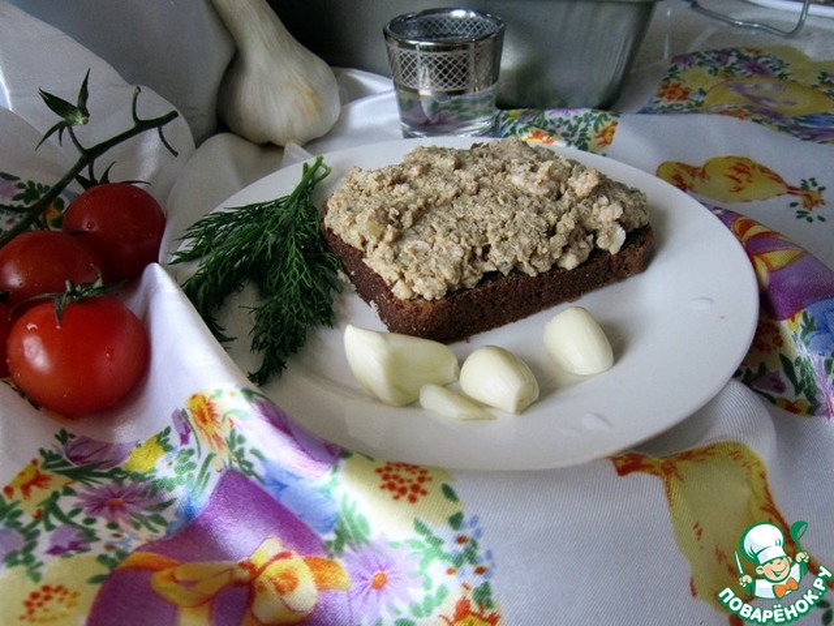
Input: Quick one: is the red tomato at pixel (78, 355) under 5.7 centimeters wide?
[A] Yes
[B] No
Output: [A]
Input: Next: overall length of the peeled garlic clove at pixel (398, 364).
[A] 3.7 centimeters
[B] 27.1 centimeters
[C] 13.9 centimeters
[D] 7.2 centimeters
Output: [A]
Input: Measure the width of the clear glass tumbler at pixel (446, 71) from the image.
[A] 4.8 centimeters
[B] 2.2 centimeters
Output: [A]
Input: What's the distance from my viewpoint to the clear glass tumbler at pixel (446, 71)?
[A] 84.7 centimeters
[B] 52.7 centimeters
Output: [B]
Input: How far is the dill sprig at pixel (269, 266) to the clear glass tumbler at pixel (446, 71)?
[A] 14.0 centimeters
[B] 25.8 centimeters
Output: [A]
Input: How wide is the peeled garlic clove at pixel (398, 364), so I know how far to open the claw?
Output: 2.3 centimeters
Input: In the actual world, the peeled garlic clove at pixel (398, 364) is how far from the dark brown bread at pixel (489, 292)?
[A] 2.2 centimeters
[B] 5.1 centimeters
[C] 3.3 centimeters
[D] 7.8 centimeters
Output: [B]
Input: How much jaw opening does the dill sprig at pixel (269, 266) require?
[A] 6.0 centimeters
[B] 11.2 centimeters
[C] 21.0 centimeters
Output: [A]
